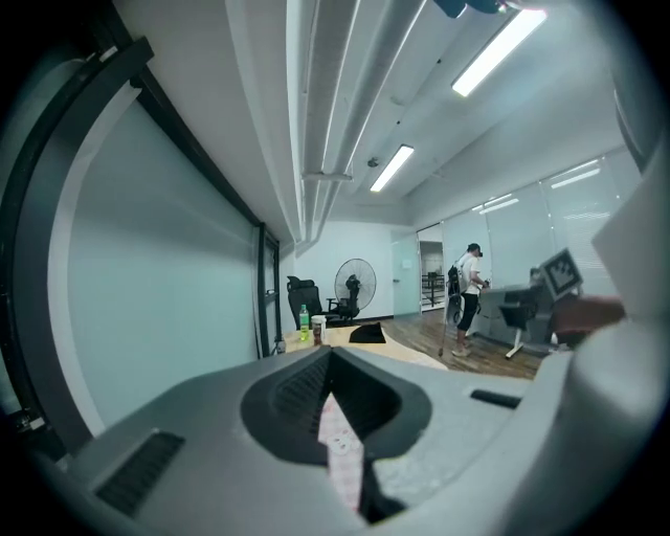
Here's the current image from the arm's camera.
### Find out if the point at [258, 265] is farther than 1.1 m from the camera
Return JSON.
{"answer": true}

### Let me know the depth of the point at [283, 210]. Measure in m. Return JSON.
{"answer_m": 1.33}

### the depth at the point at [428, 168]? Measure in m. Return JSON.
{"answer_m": 2.67}

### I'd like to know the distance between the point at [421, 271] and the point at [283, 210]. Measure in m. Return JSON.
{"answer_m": 3.72}

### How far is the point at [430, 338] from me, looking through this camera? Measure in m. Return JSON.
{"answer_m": 2.38}

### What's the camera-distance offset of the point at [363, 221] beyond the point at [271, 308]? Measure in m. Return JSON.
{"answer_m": 1.61}

